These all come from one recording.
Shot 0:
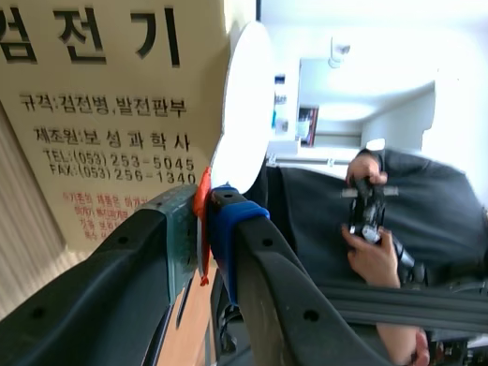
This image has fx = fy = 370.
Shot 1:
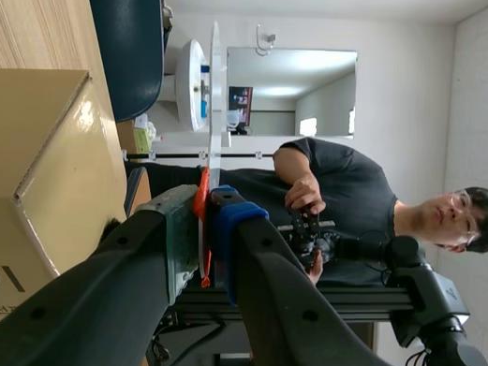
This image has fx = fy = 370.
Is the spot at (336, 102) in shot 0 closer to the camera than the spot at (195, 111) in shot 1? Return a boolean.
False
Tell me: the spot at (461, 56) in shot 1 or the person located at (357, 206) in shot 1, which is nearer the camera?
person located at (357, 206) in shot 1
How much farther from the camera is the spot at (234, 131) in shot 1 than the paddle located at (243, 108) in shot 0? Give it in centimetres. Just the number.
259.9
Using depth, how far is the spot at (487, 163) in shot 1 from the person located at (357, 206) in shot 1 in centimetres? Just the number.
157.1
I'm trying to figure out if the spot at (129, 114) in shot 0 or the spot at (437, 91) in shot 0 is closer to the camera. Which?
spot at (129, 114) in shot 0
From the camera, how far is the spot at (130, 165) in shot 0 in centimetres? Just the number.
16.6
